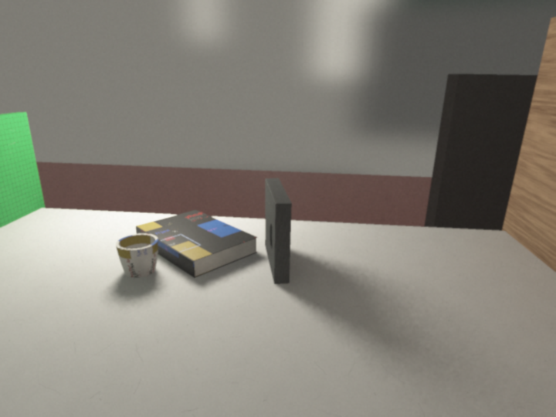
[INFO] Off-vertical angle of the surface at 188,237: 90°
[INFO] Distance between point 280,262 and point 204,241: 17.6 centimeters
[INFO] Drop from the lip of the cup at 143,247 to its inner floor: 5.5 centimeters
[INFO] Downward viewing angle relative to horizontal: 19°
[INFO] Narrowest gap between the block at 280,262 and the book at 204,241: 1.8 centimeters
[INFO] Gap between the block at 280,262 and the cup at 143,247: 20.0 centimeters
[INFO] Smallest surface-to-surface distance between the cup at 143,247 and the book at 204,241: 2.2 centimeters
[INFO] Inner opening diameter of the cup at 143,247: 6.1 centimeters
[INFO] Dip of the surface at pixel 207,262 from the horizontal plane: 90°
